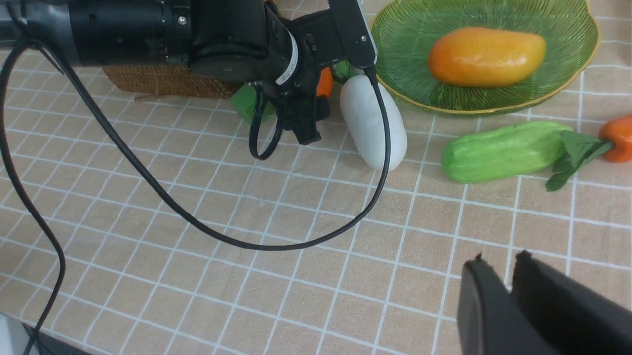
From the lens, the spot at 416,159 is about 48cm away.
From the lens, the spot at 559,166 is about 44cm away.
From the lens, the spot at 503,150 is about 42cm away.
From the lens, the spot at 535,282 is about 10cm away.
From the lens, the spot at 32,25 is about 27cm away.
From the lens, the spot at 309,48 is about 38cm away.
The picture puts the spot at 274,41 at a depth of 32cm.
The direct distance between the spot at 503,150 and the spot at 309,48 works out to 20cm.
